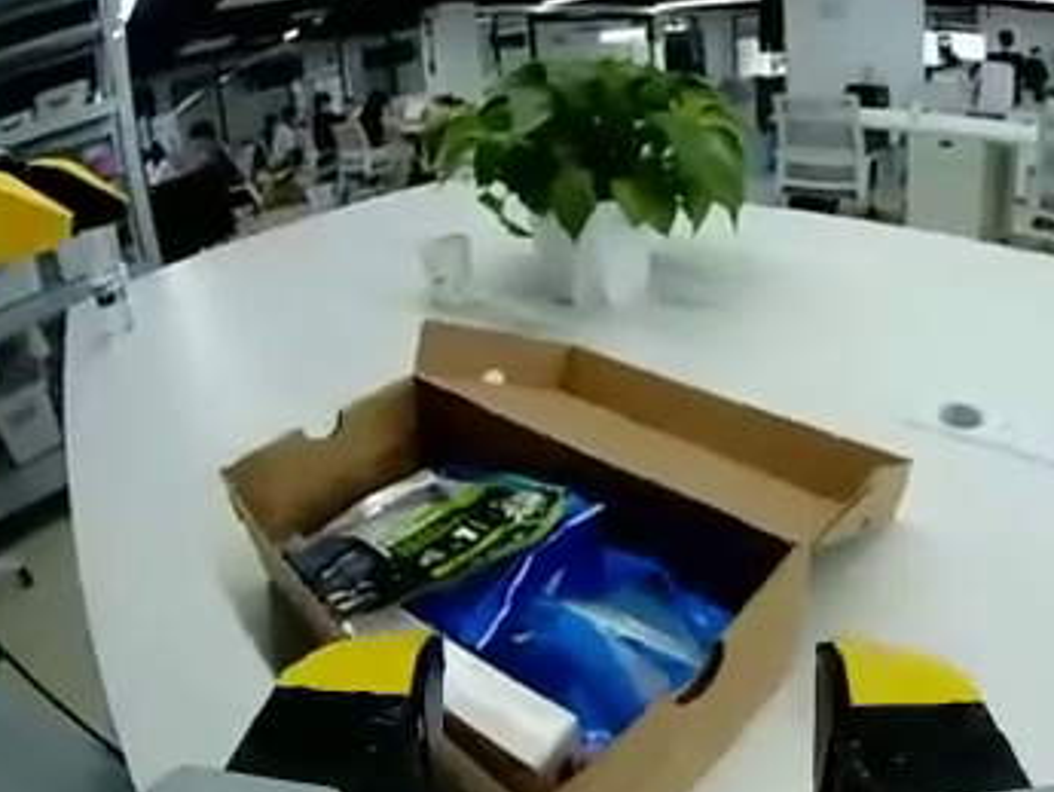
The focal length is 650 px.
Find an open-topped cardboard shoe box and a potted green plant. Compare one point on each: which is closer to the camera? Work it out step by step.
Open-topped cardboard shoe box: pixel (673, 417), depth ≈ 47.5 cm
Potted green plant: pixel (597, 145), depth ≈ 66.1 cm
Comparison: 47.5 < 66.1
Closer: open-topped cardboard shoe box
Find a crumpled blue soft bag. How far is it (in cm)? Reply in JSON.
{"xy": [591, 606], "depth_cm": 26.5}
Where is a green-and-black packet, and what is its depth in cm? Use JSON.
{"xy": [429, 530], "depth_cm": 32.8}
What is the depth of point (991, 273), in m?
0.806
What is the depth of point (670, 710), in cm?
18.8
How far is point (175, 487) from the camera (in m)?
0.459
